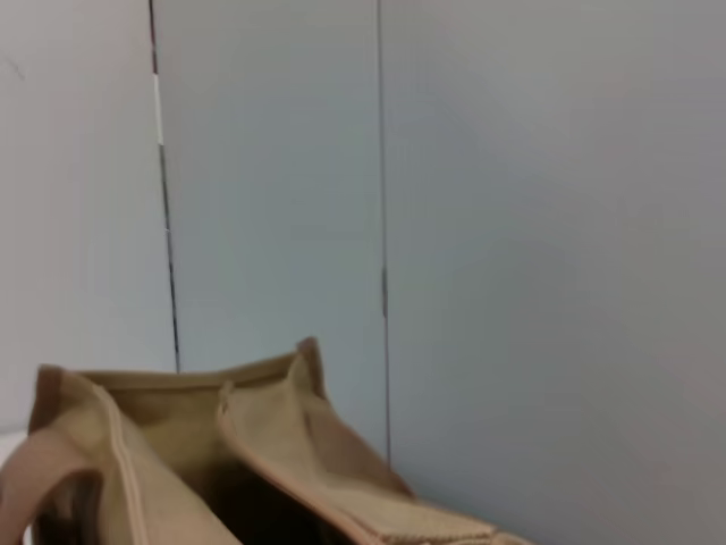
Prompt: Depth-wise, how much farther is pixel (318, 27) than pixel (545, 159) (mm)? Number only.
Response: 171

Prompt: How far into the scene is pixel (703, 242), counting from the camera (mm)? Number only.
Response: 464

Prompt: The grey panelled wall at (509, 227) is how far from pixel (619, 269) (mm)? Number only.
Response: 100

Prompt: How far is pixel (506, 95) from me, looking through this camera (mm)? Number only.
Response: 555

